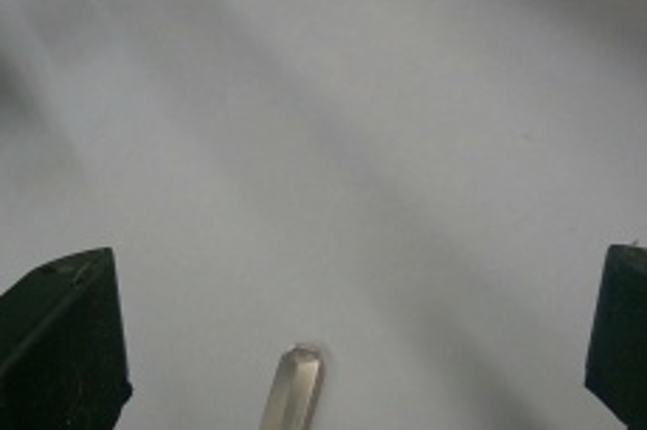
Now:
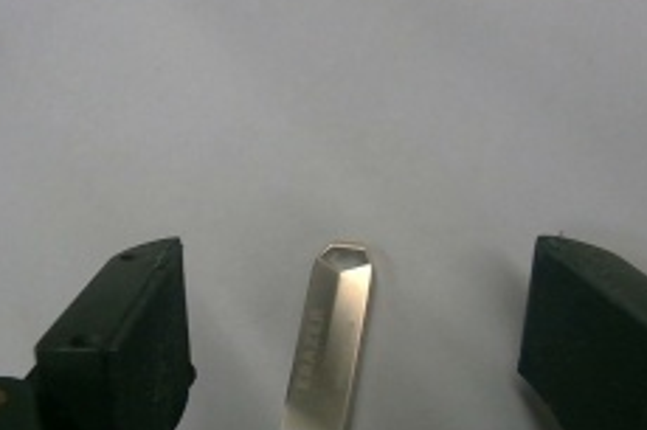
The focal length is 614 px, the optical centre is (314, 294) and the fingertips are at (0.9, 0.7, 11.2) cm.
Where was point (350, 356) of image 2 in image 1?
[298, 420]
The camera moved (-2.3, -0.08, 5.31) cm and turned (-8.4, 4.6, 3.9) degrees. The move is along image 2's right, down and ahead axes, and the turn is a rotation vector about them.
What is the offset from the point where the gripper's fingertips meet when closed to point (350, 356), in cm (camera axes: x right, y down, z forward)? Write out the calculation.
Same point in image 1: (298, 420)
Lens distortion: small
Without the rotation = (298, 420) rotated by (8.4, -4.6, -3.9) degrees = (255, 331)
Disparity in x = 255 - 350 = -95 px
Pixels from centre = 255 - 314 = -59 px
Depth = (focal length · move right - pixels from centre · move ahead) / disparity = (614 · (-2.3) - (-59) · 5.31) / (-95) = (-1412.2 - (-313.29)) / (-95) = -1098.91 / (-95) = 11.6 cm
Right of the camera = (x - centre x) · depth / focal length = (350 - 314) · 11.6 / 614 = 0.7 cm
Down from the camera = (y - centre y) · depth / focal length = (356 - 294) · 11.6 / 614 = 1.2 cm
Offset = (right, down, depth) - fingertips = (0.7, 1.2, 11.6) - (0.9, 0.7, 11.2) = (-0.2, 0.5, 0.4) cm
Between the fingers? yes
